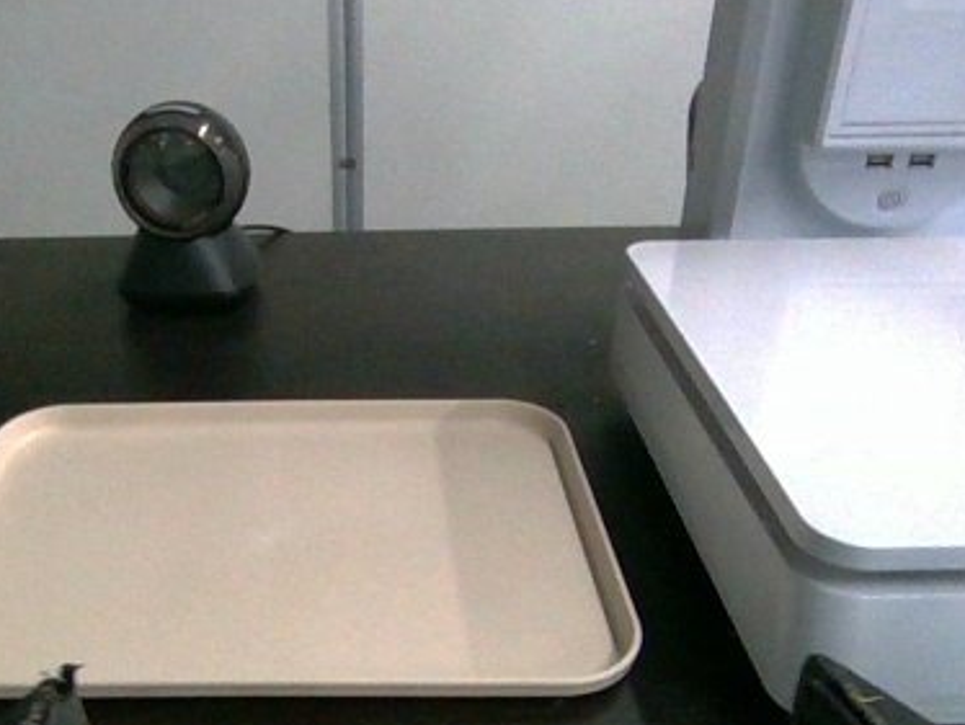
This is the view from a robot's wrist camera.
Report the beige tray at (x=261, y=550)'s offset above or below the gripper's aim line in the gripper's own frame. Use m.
down: 0.214m
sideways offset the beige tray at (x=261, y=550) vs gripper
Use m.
left: 0.043m
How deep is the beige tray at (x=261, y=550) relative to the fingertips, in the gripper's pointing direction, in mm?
318mm
